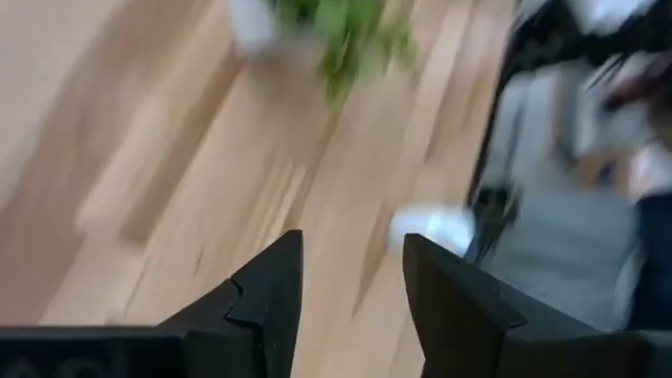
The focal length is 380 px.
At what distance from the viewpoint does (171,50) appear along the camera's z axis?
276 millimetres

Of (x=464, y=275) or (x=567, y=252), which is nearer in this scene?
(x=464, y=275)

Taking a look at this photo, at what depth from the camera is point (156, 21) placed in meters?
0.270

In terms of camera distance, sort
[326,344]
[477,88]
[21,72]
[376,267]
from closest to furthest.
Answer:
[21,72] → [326,344] → [376,267] → [477,88]

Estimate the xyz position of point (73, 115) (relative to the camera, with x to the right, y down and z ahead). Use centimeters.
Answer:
(-16.6, -4.7, 23.4)

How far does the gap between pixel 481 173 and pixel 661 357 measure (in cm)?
51.2

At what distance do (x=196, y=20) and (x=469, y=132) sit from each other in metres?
0.381

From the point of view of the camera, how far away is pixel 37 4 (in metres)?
0.224

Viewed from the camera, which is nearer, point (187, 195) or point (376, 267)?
point (187, 195)

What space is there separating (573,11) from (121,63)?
0.745 meters

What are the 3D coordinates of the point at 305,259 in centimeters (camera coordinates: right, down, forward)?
(-2.8, 6.4, 34.8)

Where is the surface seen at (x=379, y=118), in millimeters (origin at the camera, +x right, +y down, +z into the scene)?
(47, -76, 418)

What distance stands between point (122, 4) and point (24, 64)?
7.5 centimetres

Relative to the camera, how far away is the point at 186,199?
0.278m

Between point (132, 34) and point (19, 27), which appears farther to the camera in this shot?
point (132, 34)

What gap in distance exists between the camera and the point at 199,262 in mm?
284

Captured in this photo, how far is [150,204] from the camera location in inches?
10.33

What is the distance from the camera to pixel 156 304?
0.262 metres

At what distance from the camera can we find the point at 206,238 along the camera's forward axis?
288 millimetres

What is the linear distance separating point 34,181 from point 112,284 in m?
0.079

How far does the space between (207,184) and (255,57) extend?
0.116 m

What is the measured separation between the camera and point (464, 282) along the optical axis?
75mm

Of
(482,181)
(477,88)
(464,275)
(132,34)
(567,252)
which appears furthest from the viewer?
(567,252)
